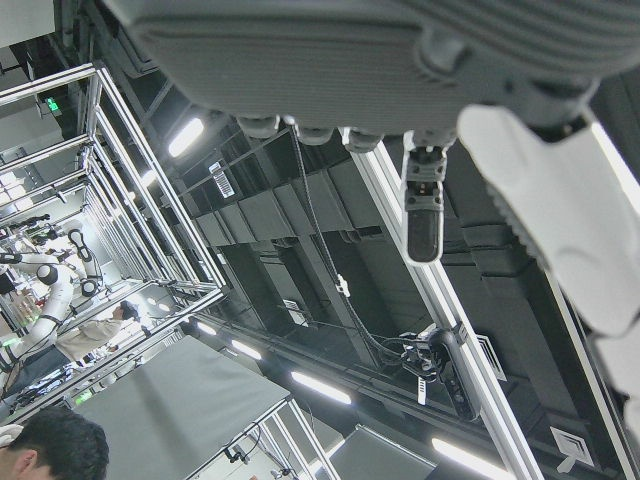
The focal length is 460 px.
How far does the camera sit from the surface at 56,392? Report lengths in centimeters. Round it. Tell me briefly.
The range from the camera to the surface at 56,392 is 186 centimeters.

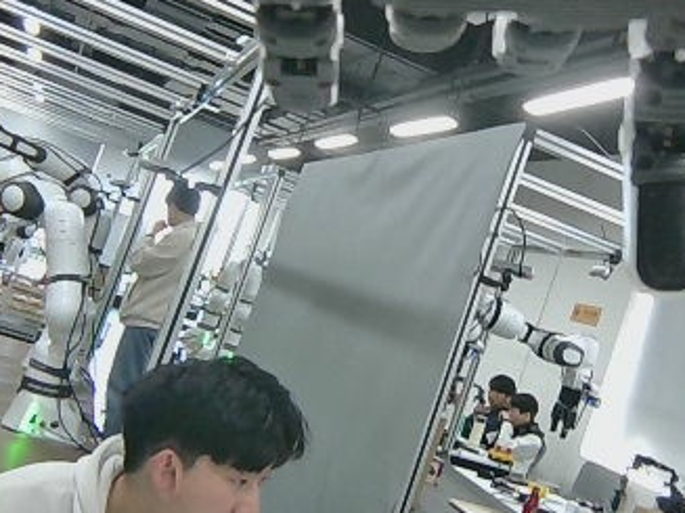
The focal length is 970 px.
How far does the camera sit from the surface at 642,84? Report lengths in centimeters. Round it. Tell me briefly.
The range from the camera to the surface at 642,84 is 18 centimeters.

